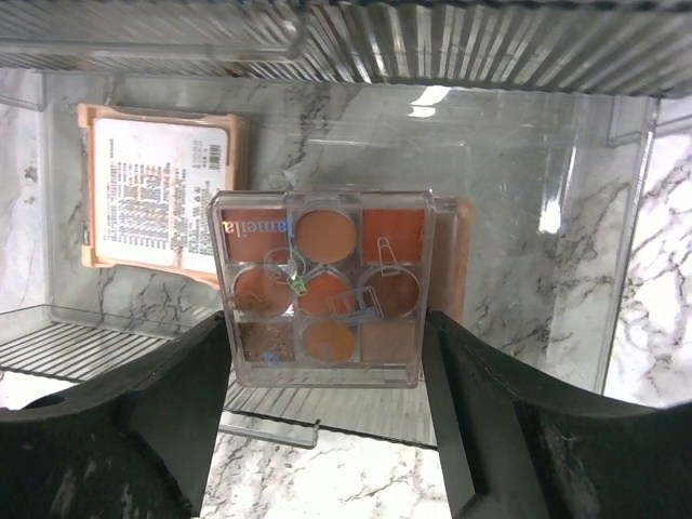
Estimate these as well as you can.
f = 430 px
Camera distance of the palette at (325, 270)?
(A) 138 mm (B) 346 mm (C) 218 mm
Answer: A
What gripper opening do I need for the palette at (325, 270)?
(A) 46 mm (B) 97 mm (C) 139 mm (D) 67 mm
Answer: D
